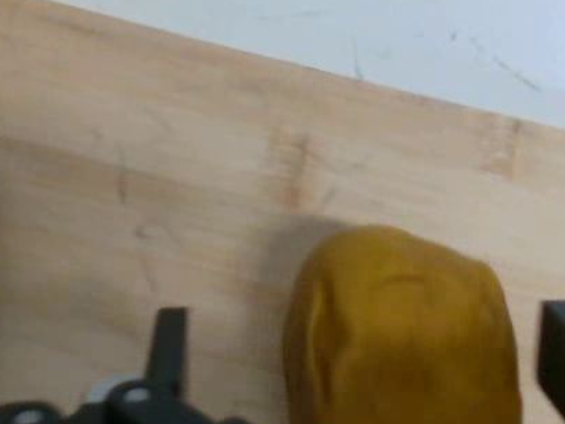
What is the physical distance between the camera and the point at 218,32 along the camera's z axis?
272 millimetres

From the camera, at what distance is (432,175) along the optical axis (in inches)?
10.18

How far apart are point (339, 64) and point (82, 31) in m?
0.083

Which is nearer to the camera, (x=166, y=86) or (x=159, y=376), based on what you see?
(x=159, y=376)

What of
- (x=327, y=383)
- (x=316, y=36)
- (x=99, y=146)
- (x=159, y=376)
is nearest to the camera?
(x=159, y=376)

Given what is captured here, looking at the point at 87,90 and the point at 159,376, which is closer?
the point at 159,376

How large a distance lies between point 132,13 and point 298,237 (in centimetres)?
9.1

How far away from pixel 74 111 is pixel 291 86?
6.6 cm

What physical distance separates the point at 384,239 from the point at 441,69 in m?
0.084

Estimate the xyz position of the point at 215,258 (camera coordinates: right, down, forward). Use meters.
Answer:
(-0.019, 0.014, 0.242)

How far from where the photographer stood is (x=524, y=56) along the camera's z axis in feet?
0.947

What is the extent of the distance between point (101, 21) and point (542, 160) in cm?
14.1

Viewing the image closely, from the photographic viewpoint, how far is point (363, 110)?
0.260 m

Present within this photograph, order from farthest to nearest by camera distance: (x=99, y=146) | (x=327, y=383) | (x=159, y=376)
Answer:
(x=99, y=146)
(x=327, y=383)
(x=159, y=376)

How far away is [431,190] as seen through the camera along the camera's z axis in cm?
25.7

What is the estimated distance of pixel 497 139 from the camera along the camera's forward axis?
0.868 ft

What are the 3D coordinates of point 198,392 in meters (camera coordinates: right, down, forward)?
(-0.023, 0.051, 0.233)

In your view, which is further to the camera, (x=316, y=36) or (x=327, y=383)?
(x=316, y=36)

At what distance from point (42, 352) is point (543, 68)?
18.6 centimetres

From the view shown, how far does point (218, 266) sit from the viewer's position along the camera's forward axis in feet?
0.794

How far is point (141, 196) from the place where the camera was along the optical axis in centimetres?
24.3

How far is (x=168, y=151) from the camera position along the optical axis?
24.7 centimetres

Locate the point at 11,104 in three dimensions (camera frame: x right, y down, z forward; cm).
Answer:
(-8.0, -3.2, 24.3)
